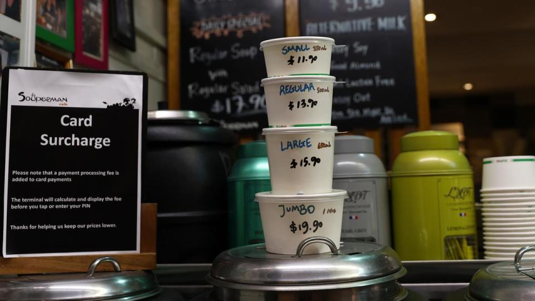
Could you tell me how long the yellow-green tin with label is in the real world?
[A] 0.4 feet
[B] 0.1 feet
[C] 0.2 feet
[D] 0.8 feet
Answer:
D
Could you tell me how long the metal pot lid near x=307, y=267 is in the real world?
[A] 3.2 feet
[B] 5.8 feet
[C] 1.8 feet
[D] 1.0 feet
Answer:
D
Which one is less deep in the scene, the yellow-green tin with label or the white paper soup container near x=300, y=219?
[A] the white paper soup container
[B] the yellow-green tin with label
Answer:
A
Tell which is farther away: the teal metal canister near x=244, y=193 or the metal pot lid near x=307, y=267.
[A] the teal metal canister
[B] the metal pot lid
Answer:
A
will need to grip the white paper soup container near x=300, y=219, how wide is it
[A] 0.4 feet
[B] 0.2 feet
[C] 0.3 feet
Answer:
A
